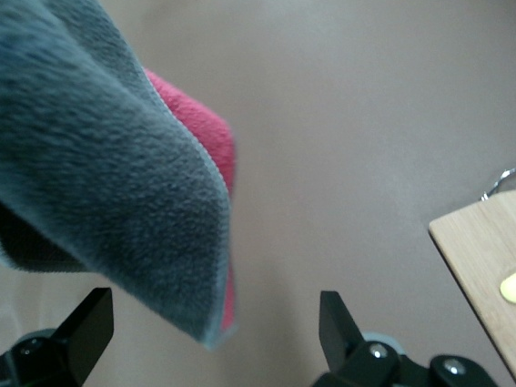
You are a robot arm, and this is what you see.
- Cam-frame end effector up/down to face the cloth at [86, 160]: Up
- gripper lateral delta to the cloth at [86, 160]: Left 46 millimeters
